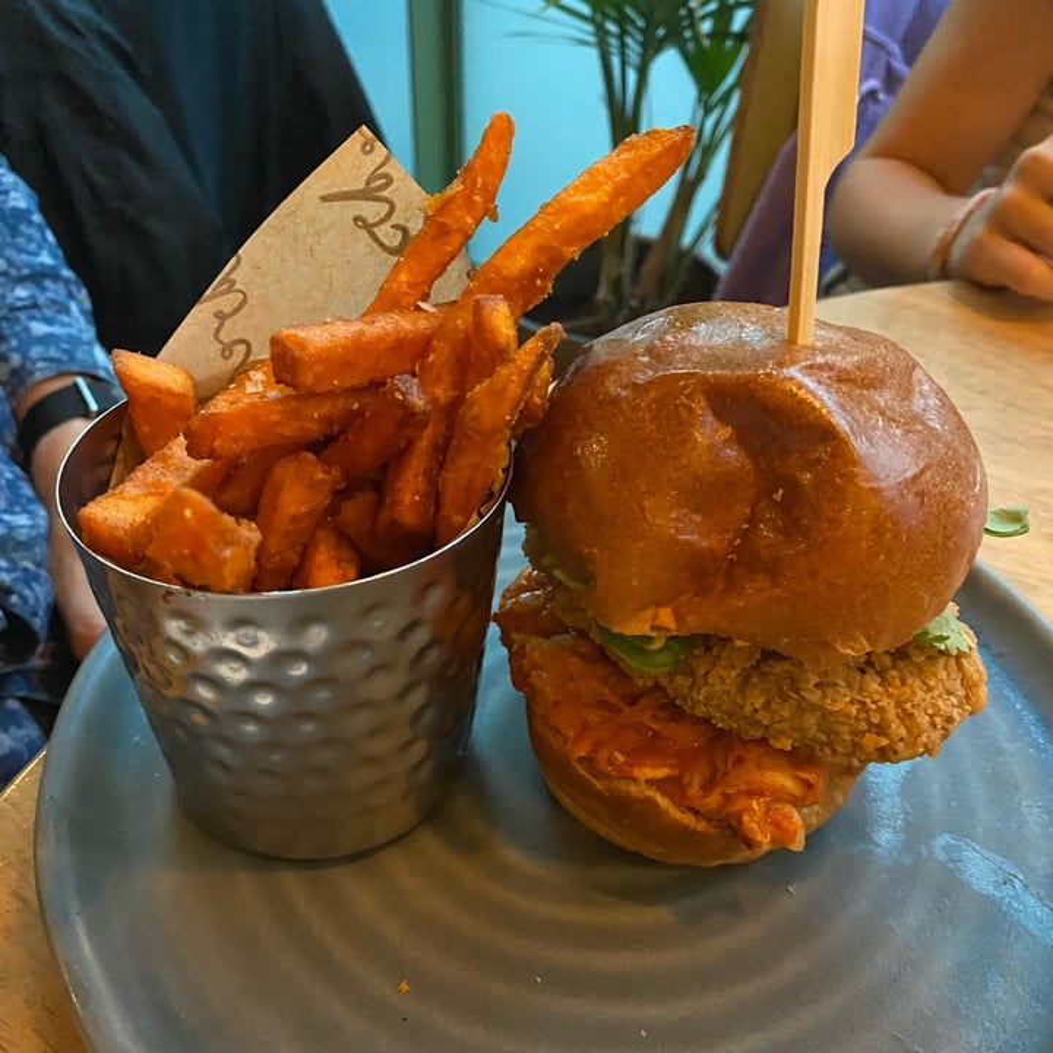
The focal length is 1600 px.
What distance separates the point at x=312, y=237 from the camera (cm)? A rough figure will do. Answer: It's roughly 39 centimetres from the lens.
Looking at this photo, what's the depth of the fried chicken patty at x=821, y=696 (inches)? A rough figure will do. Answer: It's about 14 inches away.
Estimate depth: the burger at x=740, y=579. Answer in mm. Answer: It's 350 millimetres away.
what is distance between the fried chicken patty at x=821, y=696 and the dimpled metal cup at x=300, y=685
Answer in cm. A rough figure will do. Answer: About 11 centimetres apart.
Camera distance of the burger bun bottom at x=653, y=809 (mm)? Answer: 366 millimetres, roughly.
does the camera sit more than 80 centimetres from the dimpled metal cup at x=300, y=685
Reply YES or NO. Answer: NO
